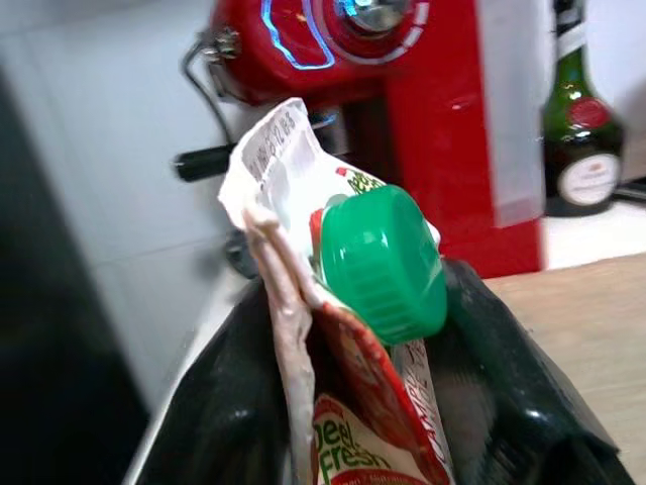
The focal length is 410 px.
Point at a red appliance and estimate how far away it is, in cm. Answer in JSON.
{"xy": [398, 63], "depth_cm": 28.3}
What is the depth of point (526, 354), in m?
0.061
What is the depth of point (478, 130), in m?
0.300
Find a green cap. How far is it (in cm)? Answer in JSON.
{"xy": [380, 258], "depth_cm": 6.4}
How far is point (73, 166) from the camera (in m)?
0.477
